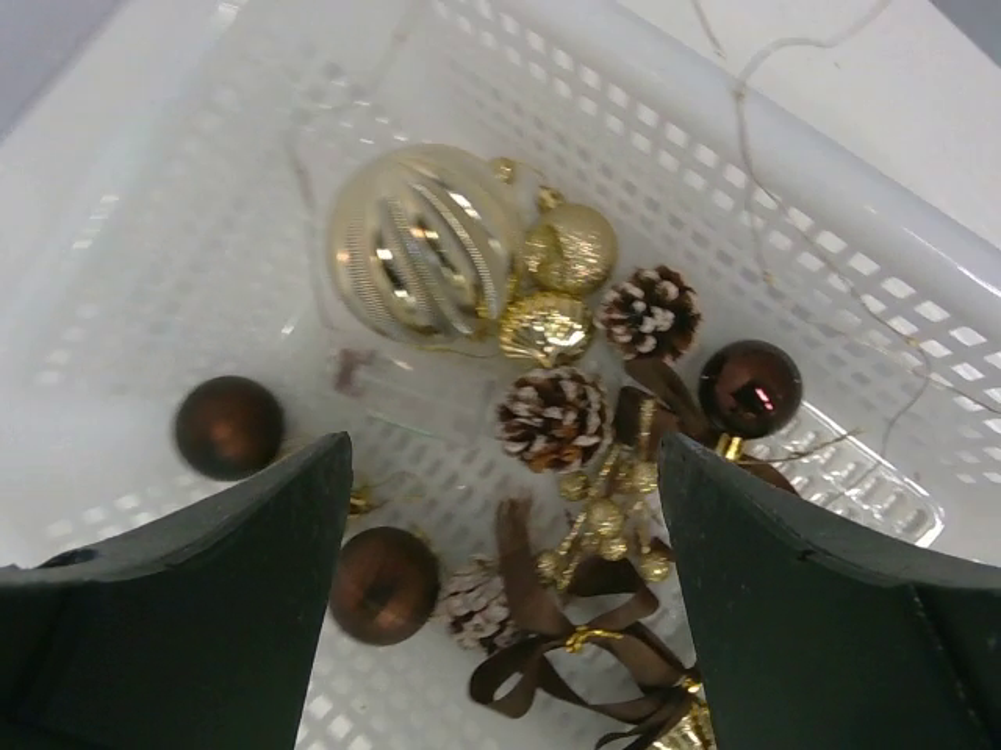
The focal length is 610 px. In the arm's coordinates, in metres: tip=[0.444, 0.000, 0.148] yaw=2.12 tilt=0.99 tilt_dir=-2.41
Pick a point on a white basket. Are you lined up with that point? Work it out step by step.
White basket: pixel (182, 285)
Going straight down, the gripper lands at: (565, 440)
Offset right in the image ~ -0.155 m
Offset up in the image ~ 0.064 m
Image right, in the arm's axes = (cos(yaw), sin(yaw)) = (cos(2.12), sin(2.12)) = (-0.522, 0.853)
Image up, in the arm's axes = (-sin(yaw), cos(yaw)) = (-0.853, -0.522)
Move = offset right * image right + offset up * image up = -0.155 * (-0.522, 0.853) + 0.064 * (-0.853, -0.522) = (0.026, -0.166) m
Goal = tip + move = (0.444, 0.000) + (0.026, -0.166) = (0.470, -0.166) m
Length of the move = sqrt(0.026**2 + (-0.166)**2) = 0.168 m
Lined up (within 0.02 m)? 0.168 >= 0.02, so no
